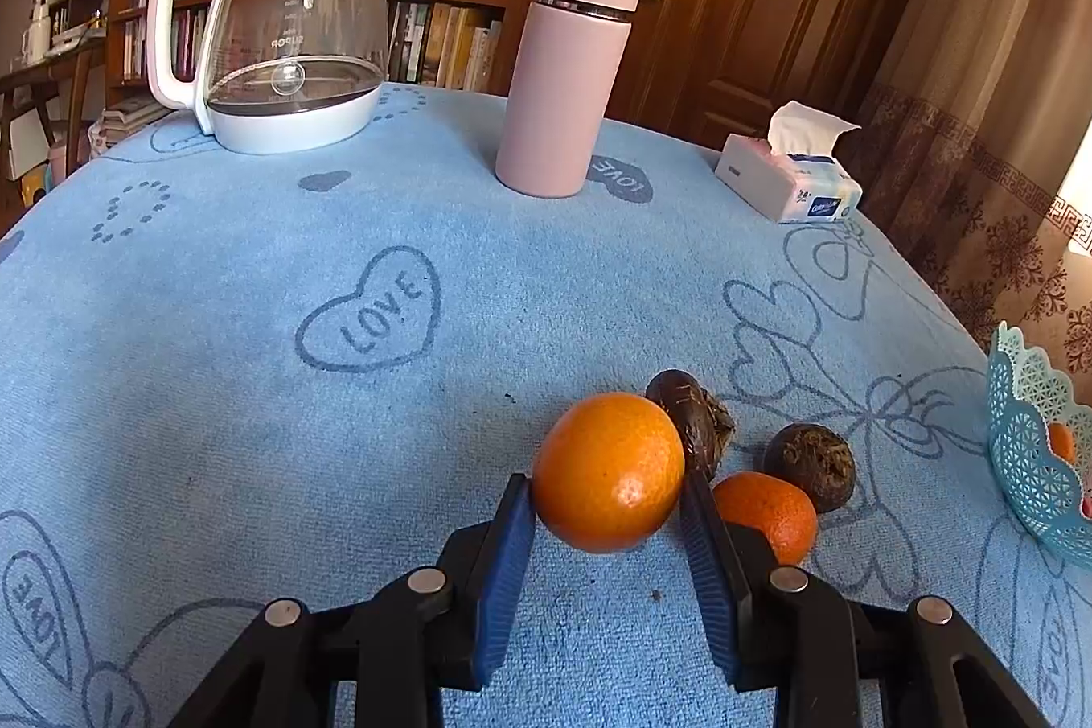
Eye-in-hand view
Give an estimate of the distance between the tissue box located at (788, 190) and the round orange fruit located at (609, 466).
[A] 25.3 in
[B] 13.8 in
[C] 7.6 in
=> [B]
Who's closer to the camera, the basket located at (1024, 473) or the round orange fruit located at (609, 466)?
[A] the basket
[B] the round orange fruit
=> [B]
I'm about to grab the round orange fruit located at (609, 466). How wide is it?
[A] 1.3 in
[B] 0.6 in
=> [A]
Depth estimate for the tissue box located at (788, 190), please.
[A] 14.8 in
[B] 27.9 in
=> [A]
